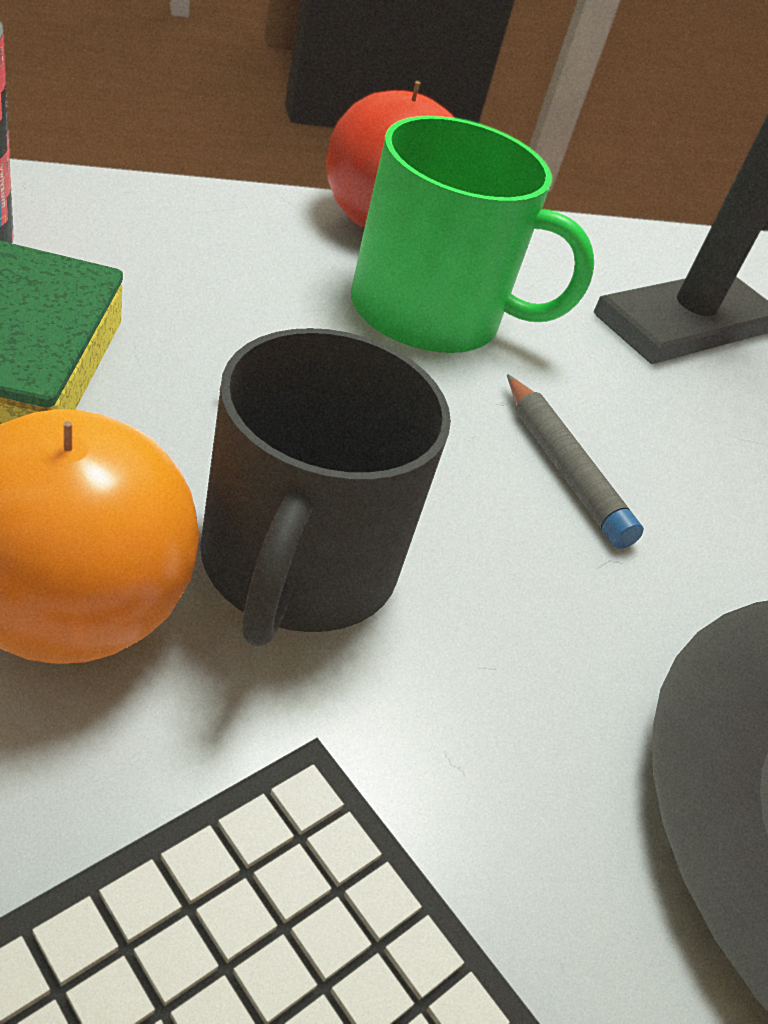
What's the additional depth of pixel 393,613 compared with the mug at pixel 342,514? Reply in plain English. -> The additional distance from the camera to pixel 393,613, beyond the mug at pixel 342,514, is 5.9 cm.
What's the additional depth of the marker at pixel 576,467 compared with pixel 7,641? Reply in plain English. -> The additional distance from the camera to the marker at pixel 576,467, beyond pixel 7,641, is 15.2 cm.
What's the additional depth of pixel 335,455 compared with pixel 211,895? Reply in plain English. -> The additional distance from the camera to pixel 335,455, beyond pixel 211,895, is 13.0 cm.
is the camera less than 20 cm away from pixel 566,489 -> nope
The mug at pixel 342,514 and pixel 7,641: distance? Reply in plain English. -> The distance of the mug at pixel 342,514 from pixel 7,641 is about 11.1 cm.
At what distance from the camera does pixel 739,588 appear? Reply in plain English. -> The camera sees pixel 739,588 at a depth of 43.4 cm.
